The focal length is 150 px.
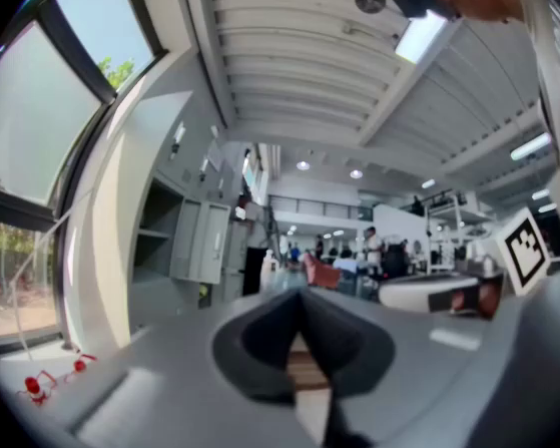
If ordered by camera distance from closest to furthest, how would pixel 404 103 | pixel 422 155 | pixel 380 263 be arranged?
pixel 404 103
pixel 422 155
pixel 380 263

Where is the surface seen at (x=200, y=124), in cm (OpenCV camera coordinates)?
(-45.9, -54.7, 70.9)

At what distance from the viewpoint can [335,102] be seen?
1.40 m

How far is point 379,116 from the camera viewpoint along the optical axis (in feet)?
4.01

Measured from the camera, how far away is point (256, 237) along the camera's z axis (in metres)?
1.89

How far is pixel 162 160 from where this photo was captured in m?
0.53

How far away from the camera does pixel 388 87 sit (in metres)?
0.95

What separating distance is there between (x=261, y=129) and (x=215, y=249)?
179.0 centimetres

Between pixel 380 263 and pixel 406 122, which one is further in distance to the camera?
pixel 380 263

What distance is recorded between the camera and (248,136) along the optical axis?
6.320 feet

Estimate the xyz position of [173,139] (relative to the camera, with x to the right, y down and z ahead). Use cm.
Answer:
(-48.7, -36.6, 55.5)

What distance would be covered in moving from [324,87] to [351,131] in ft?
2.65

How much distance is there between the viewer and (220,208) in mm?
809

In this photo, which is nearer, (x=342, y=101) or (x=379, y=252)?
(x=342, y=101)

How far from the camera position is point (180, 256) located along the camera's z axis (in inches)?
27.90

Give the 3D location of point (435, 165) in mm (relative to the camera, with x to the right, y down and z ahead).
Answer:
(2754, -1015, 1755)

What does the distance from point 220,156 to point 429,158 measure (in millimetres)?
3219

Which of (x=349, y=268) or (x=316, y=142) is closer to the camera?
(x=316, y=142)

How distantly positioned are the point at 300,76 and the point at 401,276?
381.0 centimetres

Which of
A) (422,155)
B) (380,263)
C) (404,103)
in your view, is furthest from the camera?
(380,263)

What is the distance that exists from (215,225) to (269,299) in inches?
30.65

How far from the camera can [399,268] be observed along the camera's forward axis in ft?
8.42

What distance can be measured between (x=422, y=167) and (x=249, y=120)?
2856mm
